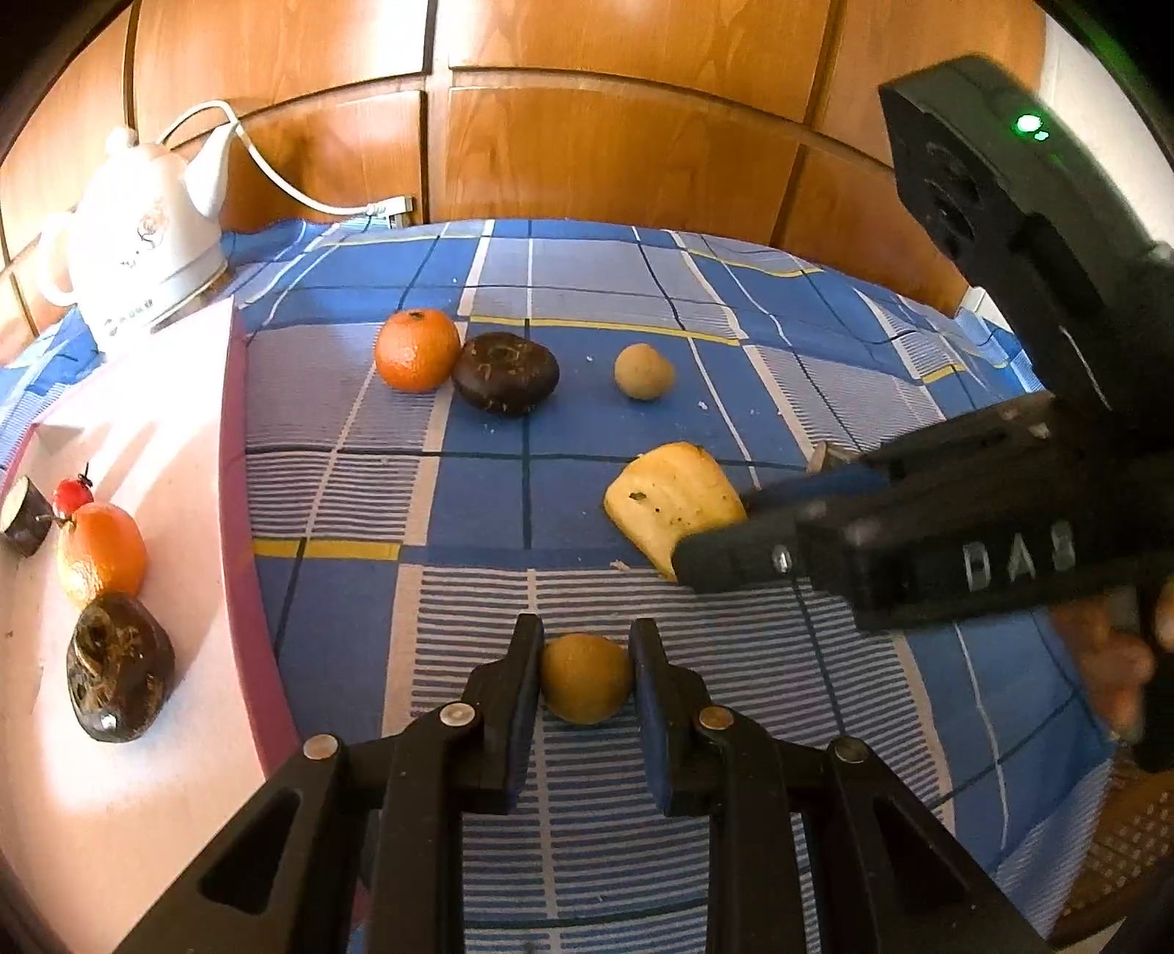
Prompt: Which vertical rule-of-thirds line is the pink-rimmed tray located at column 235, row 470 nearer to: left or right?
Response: left

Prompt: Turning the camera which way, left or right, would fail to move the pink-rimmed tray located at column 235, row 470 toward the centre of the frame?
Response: right

